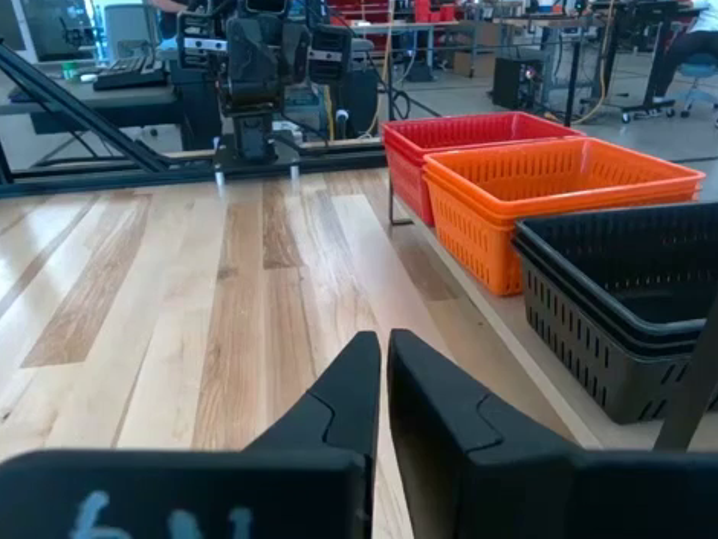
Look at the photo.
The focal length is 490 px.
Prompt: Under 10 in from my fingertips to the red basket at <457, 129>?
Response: no

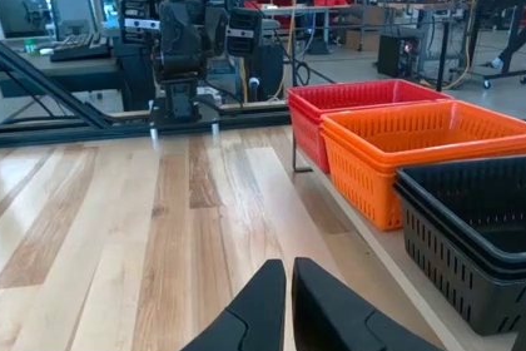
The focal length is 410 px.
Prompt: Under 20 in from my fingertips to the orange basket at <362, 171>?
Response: yes

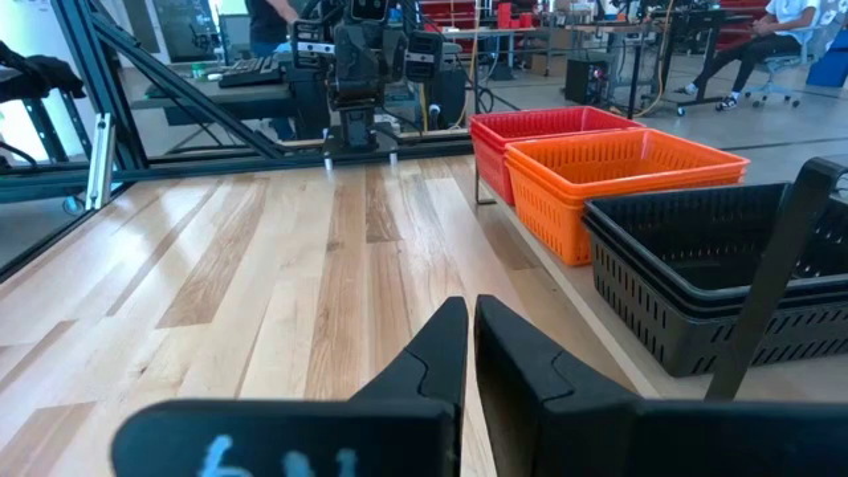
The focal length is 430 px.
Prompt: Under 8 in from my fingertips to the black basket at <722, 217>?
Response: no

